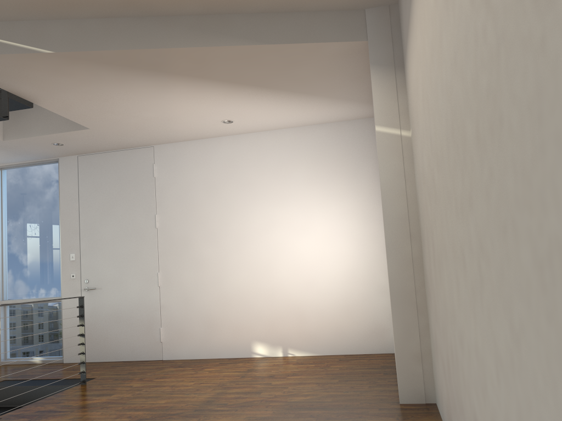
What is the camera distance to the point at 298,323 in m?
4.61

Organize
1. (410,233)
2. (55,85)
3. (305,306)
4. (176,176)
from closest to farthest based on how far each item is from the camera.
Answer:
(410,233) < (55,85) < (305,306) < (176,176)

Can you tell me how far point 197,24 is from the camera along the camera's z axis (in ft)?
9.78

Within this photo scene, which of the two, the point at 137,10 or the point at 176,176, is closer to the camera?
the point at 137,10

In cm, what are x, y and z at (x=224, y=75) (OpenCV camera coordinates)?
(-39, -104, 341)

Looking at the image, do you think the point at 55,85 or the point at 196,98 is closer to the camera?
the point at 55,85

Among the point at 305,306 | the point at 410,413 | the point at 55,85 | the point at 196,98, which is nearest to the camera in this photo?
the point at 410,413

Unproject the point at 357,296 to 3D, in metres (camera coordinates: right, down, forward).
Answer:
(0.71, 0.68, 4.51)

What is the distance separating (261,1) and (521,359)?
2623mm

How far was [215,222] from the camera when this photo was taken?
16.0 ft

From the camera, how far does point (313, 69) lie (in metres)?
3.41

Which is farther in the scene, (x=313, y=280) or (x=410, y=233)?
(x=313, y=280)

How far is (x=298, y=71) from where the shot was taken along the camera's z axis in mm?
3431

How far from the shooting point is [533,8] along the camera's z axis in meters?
0.63

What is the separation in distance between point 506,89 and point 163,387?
135 inches

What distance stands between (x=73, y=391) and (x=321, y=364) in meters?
1.97

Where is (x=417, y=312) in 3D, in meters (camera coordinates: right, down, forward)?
(0.79, 0.52, 2.84)

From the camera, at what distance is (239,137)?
488 centimetres

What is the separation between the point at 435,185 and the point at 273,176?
2.99 meters

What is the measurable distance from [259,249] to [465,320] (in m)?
3.40

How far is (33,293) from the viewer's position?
209 inches

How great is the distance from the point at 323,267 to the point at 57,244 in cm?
292

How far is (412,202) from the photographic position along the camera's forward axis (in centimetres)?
289
